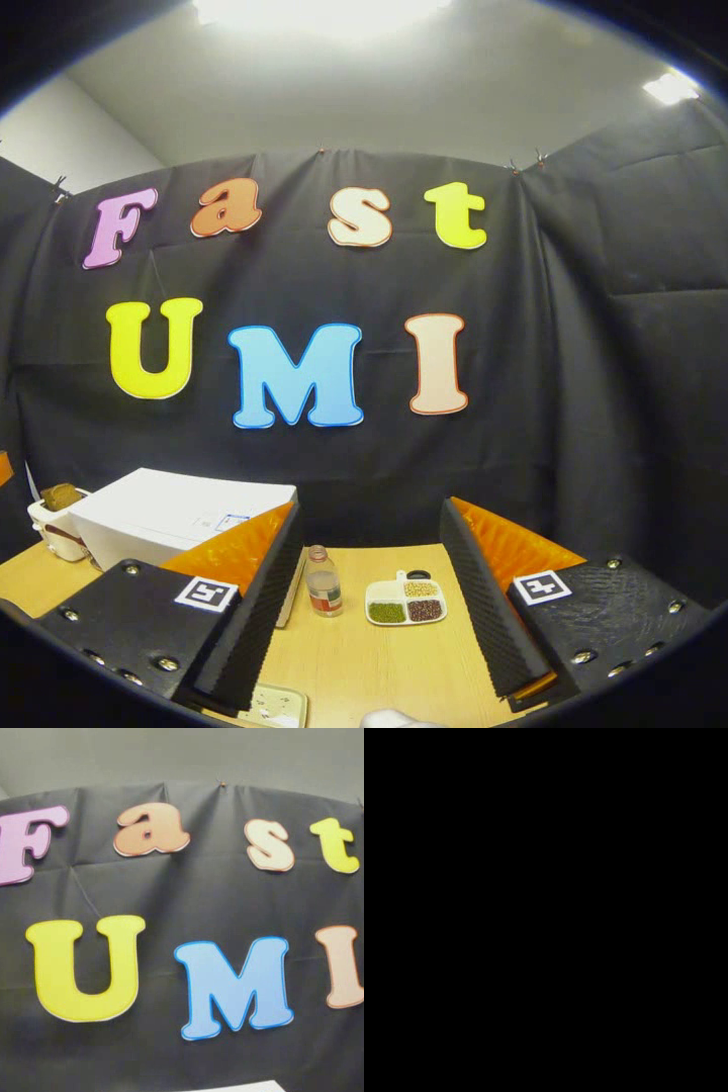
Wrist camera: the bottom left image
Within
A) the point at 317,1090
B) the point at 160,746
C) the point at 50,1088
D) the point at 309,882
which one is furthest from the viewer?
the point at 160,746

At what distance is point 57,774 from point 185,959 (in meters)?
2.10

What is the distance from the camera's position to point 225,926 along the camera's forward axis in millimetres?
941

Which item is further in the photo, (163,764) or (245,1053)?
(163,764)

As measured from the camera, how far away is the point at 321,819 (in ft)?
4.05

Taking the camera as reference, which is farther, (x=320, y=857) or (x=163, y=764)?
(x=163, y=764)

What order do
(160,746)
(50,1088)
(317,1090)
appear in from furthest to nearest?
(160,746)
(317,1090)
(50,1088)

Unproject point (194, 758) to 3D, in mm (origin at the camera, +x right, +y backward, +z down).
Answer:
(89, -1928, -1292)

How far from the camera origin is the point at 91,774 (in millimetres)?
2046

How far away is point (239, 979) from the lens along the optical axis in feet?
2.89

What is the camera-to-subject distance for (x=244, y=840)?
1.09 m

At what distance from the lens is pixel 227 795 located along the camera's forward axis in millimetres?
1193

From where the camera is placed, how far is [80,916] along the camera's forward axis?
34.35 inches

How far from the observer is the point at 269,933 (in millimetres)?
960

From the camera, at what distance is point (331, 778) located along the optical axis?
180.1cm

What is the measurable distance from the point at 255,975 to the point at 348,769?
193.7cm

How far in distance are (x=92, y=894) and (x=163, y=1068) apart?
64.4 centimetres

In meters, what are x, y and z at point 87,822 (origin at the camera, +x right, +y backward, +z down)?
(-0.349, -1.040, -0.389)

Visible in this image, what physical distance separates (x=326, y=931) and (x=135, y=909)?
26.83 inches

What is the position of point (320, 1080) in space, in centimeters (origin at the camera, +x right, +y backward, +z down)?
(48.1, -75.8, 62.7)

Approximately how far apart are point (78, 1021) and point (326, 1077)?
85.1cm

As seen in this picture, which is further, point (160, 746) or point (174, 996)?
point (160, 746)

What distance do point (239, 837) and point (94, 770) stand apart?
1.59 meters
